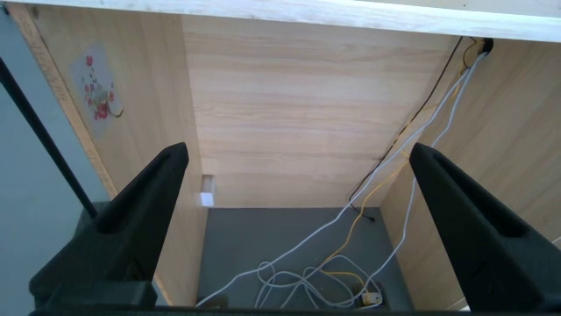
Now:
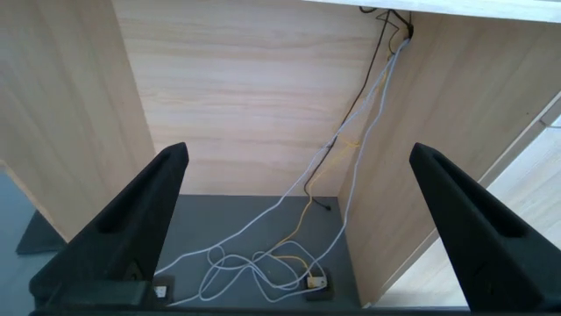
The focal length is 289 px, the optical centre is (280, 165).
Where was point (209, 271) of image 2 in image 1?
[262, 290]
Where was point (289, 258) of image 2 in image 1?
[343, 274]
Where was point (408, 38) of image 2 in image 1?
[486, 51]
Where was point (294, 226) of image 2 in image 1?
[341, 240]
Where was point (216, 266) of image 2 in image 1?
[268, 284]
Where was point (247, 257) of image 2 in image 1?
[298, 273]
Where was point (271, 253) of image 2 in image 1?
[322, 268]
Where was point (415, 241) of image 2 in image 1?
hidden
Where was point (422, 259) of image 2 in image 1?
hidden
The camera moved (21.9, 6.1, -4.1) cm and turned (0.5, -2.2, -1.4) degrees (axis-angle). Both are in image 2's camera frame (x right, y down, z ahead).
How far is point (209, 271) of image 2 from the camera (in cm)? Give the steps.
Same point in image 1: (262, 290)
Lens distortion: small
Corrected for the turn = (262, 290) rotated by (-0.5, 2.2, 1.4) degrees = (270, 292)
Shift in x = 270 - 209 = 61 px
Pixels from centre = 270 - 280 = -10 px
Depth = (focal length * move right - pixels from centre * move ahead) / shift = (289 * 21.9 - (-10) * (-4.1)) / 61 = (6329.1 - 41) / 61 = 6288.1 / 61 = 103.1 cm
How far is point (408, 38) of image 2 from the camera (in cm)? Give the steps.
Same point in image 1: (486, 51)
Lens distortion: small
Corrected for the turn = (486, 51) rotated by (-0.5, 2.2, 1.4) degrees = (505, 56)
Shift in x = 505 - 408 = 97 px
Pixels from centre = 505 - 280 = 225 px
Depth = (focal length * move right - pixels from centre * move ahead) / shift = (289 * 21.9 - 225 * (-4.1)) / 97 = (6329.1 - (-922.5)) / 97 = 7251.6 / 97 = 74.8 cm
